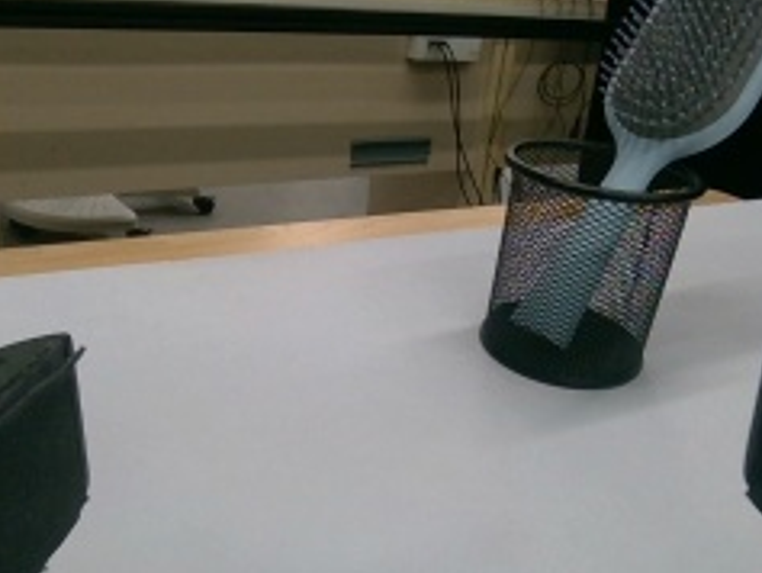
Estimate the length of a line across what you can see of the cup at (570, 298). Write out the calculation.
Real size ≈ 12.2 cm
Edges: (548, 380), (611, 150)
Apparent size = √((611 - 548)² + (380 - 150)²) = 238 px
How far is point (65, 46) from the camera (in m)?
1.268
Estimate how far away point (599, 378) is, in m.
0.333
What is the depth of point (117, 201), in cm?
200.2
